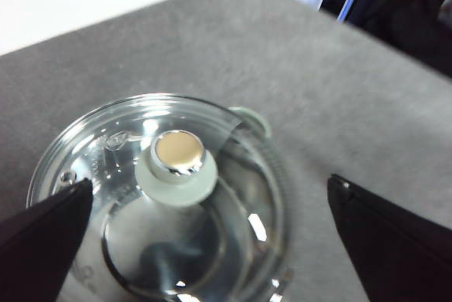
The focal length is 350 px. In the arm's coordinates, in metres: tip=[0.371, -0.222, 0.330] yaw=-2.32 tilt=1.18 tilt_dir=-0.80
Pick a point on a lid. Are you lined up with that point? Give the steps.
Lid: at (178, 186)
Where the gripper would land if lowered vertically: below the picture
Gap right in the picture: about -0.009 m
Gap up in the picture: about 0.095 m
Picture right, in the arm's axes = (cos(yaw), sin(yaw)) = (cos(-2.32), sin(-2.32)) = (-0.681, -0.732)
Picture up, in the arm's axes = (-sin(yaw), cos(yaw)) = (0.732, -0.681)
Move = gap right * picture right + gap up * picture up = -0.009 * (-0.681, -0.732) + 0.095 * (0.732, -0.681) = (0.076, -0.058) m
Target = tip + move = (0.371, -0.222) + (0.076, -0.058) = (0.447, -0.280) m
Length of the move = sqrt(0.076^2 + (-0.058)^2) = 0.096 m
Lined up (within 0.02 m)? 0.096 >= 0.02, so no
